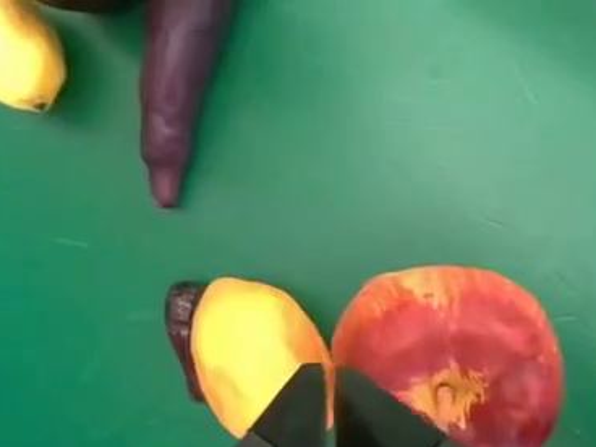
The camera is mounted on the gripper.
1. Counting objects from the left edge of the photo, would the orange-yellow fruit at (246, 344) be counted before the red apple?
yes
2. If a marble started at the red apple and rolled straight toward the left edge of the photo, would it cross the photo's centre line?
yes
